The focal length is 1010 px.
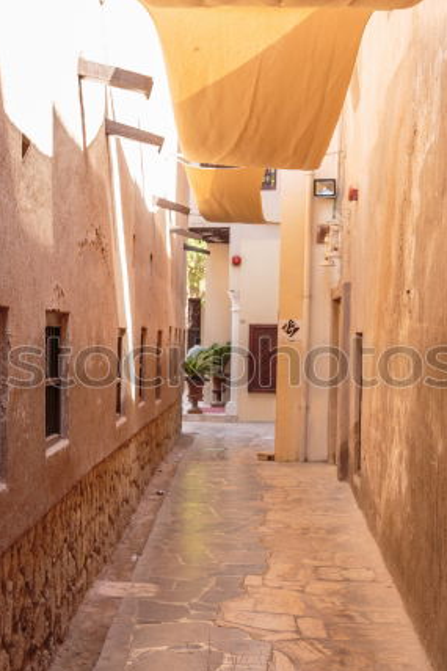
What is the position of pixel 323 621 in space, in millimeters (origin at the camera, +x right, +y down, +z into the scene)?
(674, 1927, 6768)

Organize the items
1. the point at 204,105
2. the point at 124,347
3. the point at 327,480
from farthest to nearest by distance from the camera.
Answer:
the point at 327,480
the point at 124,347
the point at 204,105

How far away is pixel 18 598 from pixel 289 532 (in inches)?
190

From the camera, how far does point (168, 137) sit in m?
14.1

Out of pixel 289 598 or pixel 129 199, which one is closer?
pixel 289 598

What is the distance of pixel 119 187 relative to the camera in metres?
9.44

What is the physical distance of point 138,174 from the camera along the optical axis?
11.1 metres

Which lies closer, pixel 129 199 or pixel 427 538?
pixel 427 538

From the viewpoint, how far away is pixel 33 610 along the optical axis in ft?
18.7

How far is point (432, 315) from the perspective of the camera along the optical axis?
6215 mm

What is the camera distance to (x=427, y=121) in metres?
6.68

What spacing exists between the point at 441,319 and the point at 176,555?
3961 mm

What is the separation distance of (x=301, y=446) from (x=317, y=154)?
744 centimetres

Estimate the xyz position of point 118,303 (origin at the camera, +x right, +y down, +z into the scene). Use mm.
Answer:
(-970, -292, 9320)

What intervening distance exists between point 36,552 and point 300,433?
399 inches

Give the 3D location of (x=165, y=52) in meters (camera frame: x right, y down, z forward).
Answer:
(-0.41, -1.97, 7.12)

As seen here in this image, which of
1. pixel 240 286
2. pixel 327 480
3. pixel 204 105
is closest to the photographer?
pixel 204 105

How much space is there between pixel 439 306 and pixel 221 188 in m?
8.19

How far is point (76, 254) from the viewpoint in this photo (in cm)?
700

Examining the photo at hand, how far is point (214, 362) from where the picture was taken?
85.5 feet

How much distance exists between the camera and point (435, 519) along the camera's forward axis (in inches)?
228

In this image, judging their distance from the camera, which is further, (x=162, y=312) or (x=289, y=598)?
(x=162, y=312)

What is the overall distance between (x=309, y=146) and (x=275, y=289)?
50.8ft
